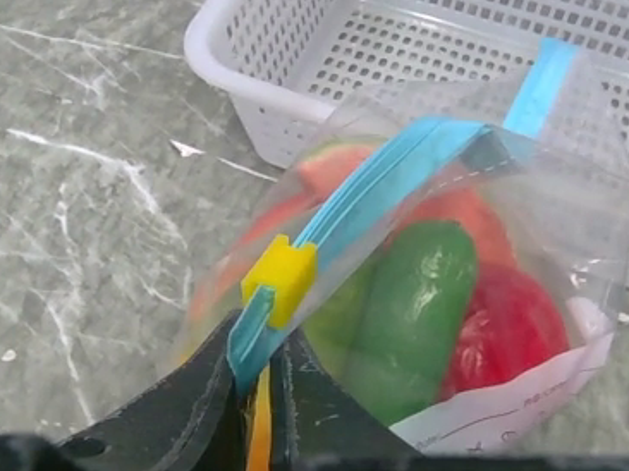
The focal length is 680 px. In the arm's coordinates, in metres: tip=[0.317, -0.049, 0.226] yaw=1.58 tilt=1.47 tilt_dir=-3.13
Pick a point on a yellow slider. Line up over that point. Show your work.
Yellow slider: pixel (287, 275)
Going straight down, the gripper lands at: (261, 328)
Offset right in the image ≈ 0.006 m
Offset up in the image ≈ 0.001 m
Image right, in the arm's axes = (cos(yaw), sin(yaw)) = (cos(1.58), sin(1.58)) = (-0.009, 1.000)
Image up, in the arm's axes = (-sin(yaw), cos(yaw)) = (-1.000, -0.009)
Move = offset right × image right + offset up × image up = 0.006 × (-0.009, 1.000) + 0.001 × (-1.000, -0.009) = (-0.001, 0.006) m
Goal = tip + move = (0.317, -0.049) + (-0.001, 0.006) = (0.316, -0.043) m
Distance to move = √((-0.001)² + 0.006²) = 0.006 m
Lined up to begin with (within 0.02 m)? 0.006 < 0.02, so yes
